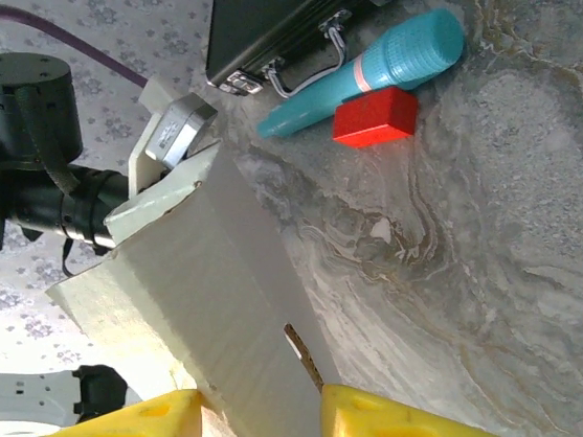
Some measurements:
depth of the teal tube near (424,46)
(A) 39 inches
(B) 20 inches
(C) 10 inches
Answer: C
depth of the red block near (382,115)
(A) 12 inches
(B) 23 inches
(C) 6 inches
Answer: A
What's the straight distance from the red block near (382,115) over to the teal tube near (424,46)?
Answer: 2 inches
